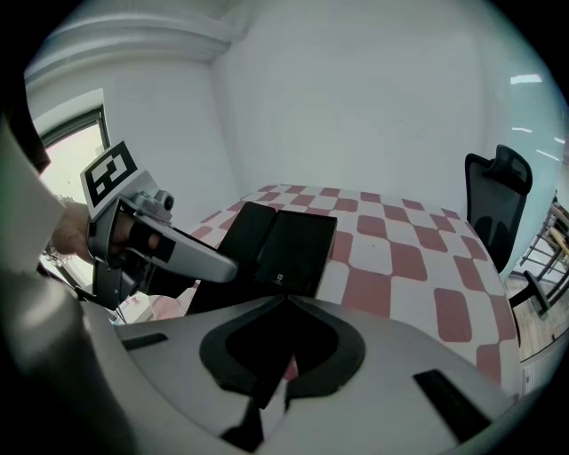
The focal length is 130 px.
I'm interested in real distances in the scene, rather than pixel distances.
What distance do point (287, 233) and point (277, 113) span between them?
1138 millimetres

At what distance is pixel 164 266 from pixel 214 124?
1.59 m

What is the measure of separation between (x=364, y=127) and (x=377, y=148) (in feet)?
0.53

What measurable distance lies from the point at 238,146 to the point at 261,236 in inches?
55.27

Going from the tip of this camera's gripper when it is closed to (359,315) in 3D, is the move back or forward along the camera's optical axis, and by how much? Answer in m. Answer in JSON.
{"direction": "back", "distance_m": 0.041}

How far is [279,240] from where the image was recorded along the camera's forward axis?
5.46 inches

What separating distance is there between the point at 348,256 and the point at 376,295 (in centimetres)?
8.0

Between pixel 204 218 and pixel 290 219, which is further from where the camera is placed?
pixel 204 218

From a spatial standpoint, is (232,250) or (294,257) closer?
(294,257)

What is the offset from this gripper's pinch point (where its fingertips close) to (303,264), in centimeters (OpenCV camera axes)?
(2.2, -2.0, 1.1)

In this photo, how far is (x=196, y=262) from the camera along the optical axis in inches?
3.76

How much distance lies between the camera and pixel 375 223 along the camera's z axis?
280 millimetres

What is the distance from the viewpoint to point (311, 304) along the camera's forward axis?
0.09m

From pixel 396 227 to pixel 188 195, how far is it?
56.06 inches

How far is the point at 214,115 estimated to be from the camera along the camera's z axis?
1.03 m

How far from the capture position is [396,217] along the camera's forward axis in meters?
0.29

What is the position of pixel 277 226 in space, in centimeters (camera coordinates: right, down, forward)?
(-1.0, -0.1, 15.1)

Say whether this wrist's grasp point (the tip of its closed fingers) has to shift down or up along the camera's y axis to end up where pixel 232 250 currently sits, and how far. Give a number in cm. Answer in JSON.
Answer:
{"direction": "up", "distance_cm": 2.6}

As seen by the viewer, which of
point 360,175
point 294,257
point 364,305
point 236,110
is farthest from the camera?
point 236,110

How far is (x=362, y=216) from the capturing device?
0.31 meters

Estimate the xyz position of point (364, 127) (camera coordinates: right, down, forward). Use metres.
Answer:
(0.499, -0.633, 0.667)

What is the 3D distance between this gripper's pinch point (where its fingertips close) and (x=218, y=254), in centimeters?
6.1

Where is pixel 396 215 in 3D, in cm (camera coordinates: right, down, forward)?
(29.0, -3.0, 29.4)

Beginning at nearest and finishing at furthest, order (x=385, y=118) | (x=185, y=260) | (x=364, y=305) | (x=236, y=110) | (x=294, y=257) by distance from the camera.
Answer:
(x=185, y=260) → (x=294, y=257) → (x=364, y=305) → (x=385, y=118) → (x=236, y=110)

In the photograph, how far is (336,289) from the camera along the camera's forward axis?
17.3cm

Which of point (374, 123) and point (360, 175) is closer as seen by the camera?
point (374, 123)

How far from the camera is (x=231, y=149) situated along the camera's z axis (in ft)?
4.13
